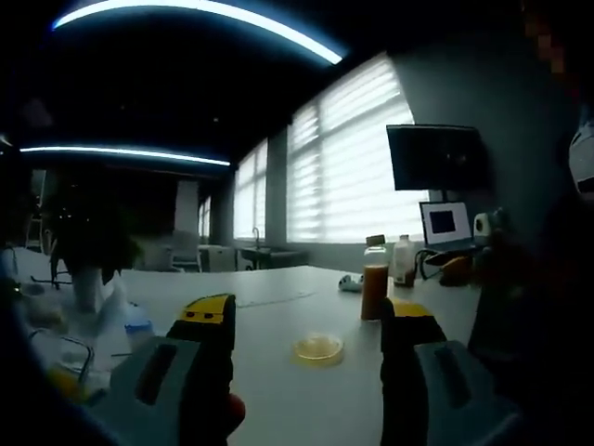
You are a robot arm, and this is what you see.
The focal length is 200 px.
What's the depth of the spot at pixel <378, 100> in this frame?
1502 millimetres
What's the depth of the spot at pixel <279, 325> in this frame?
457 millimetres
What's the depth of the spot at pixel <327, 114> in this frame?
2074 millimetres
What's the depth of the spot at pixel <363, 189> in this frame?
1658 millimetres
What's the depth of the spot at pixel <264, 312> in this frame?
543 millimetres
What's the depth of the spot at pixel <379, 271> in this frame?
450 millimetres
